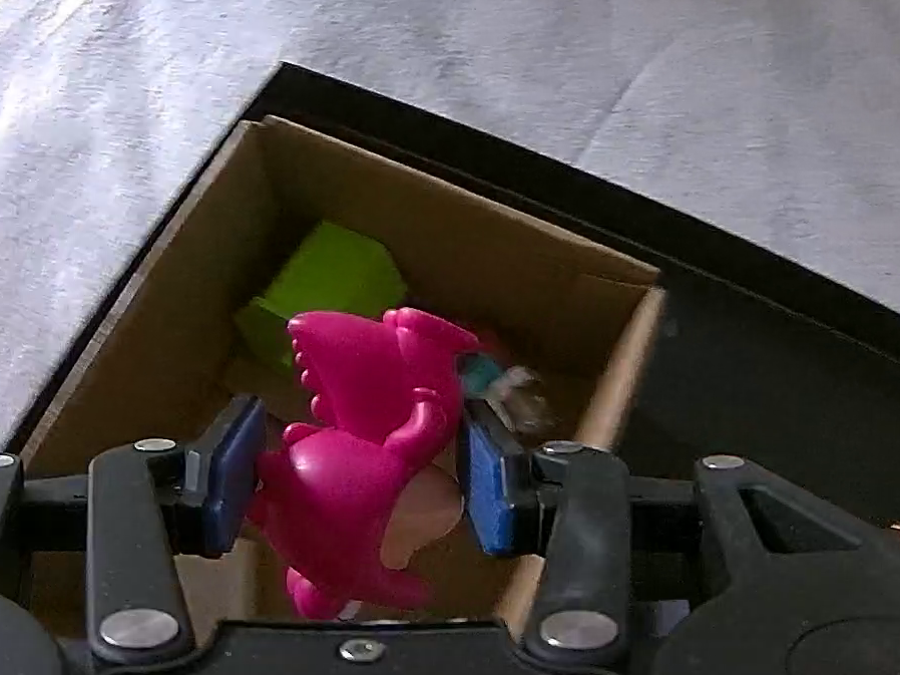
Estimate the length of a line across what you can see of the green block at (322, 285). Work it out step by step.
Physical size ≈ 6.5 cm
Edge pixels: (242, 338), (384, 246)
Size in the image = √((384 - 242)² + (338 - 246)²) = 169 px
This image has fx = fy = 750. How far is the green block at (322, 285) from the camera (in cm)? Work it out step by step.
Distance = focal length × physical size / size in the image = 750 × 6.5 / 169 = 28.8 cm
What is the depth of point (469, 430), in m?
0.122
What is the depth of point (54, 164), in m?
0.389
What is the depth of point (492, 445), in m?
0.108
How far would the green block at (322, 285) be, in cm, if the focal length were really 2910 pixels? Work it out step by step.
Distance = focal length × physical size / size in the image = 2910 × 6.5 / 169 = 111.9 cm
